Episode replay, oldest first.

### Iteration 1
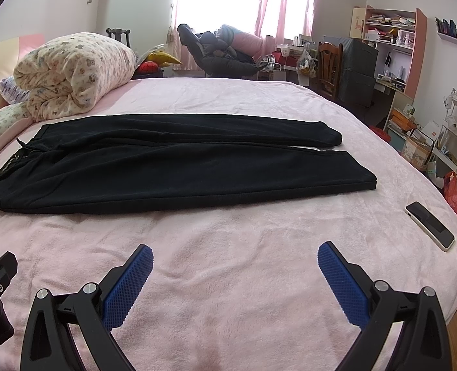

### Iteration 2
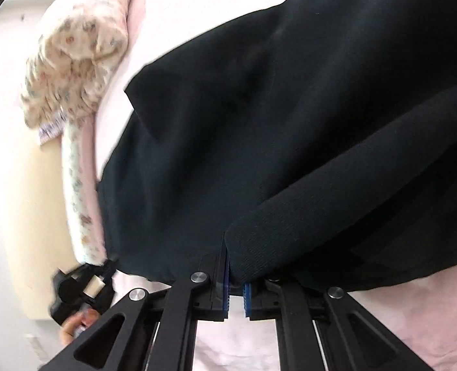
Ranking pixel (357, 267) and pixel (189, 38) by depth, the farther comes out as pixel (189, 38).
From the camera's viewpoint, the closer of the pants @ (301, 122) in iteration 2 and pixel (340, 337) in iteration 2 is pixel (340, 337) in iteration 2.
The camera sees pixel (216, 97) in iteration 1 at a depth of 730 millimetres.

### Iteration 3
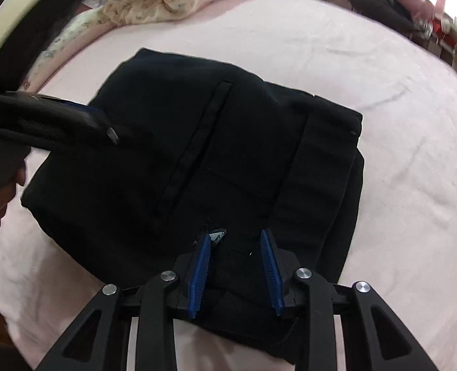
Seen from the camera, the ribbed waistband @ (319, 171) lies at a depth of 117 millimetres.

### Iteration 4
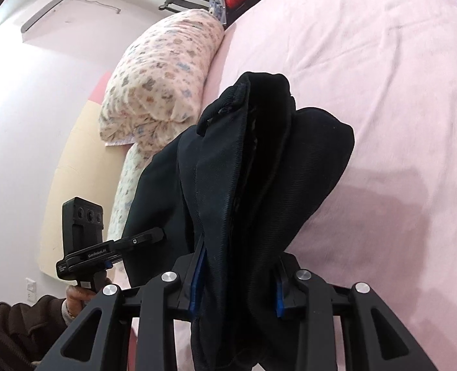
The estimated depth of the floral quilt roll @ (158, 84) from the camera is 494 millimetres.
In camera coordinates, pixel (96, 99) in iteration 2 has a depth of 530 millimetres.
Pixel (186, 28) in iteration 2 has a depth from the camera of 225 millimetres.
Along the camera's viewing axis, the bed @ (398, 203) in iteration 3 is 144 millimetres out.
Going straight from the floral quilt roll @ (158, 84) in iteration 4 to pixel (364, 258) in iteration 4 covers 597 millimetres.
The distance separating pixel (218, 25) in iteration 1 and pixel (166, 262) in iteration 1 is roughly 2397 millimetres.
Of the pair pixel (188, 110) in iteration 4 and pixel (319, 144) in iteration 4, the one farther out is pixel (188, 110) in iteration 4.
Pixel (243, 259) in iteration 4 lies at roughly 89 millimetres from the camera.
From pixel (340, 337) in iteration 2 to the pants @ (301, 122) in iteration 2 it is 122 millimetres.
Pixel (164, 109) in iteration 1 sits 588 millimetres from the camera.
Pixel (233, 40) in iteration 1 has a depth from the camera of 1342 millimetres.
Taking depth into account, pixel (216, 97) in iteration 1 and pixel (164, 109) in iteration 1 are 237 millimetres apart.
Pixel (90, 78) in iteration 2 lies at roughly 458 millimetres from the camera.
